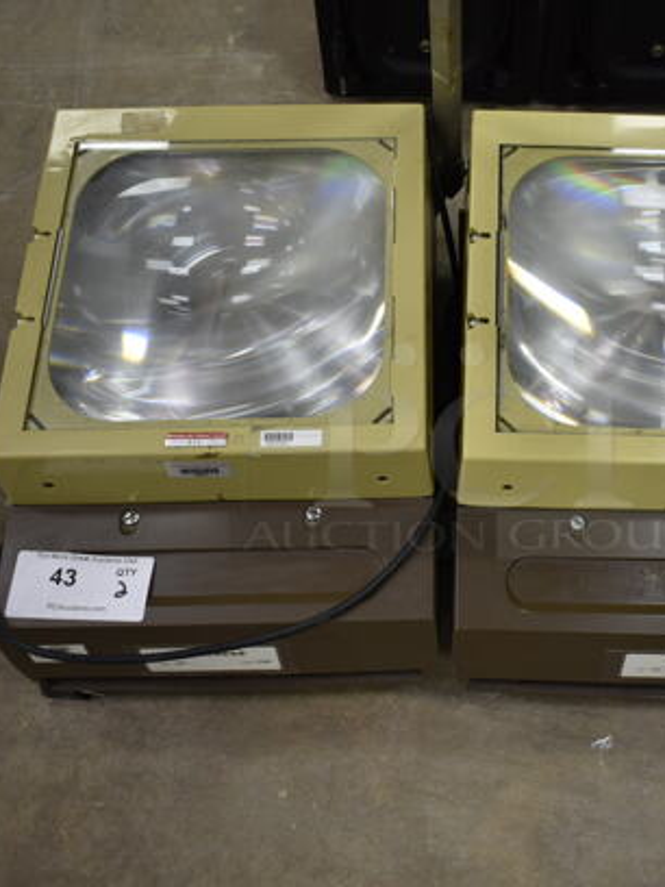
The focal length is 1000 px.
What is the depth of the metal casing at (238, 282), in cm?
85.5
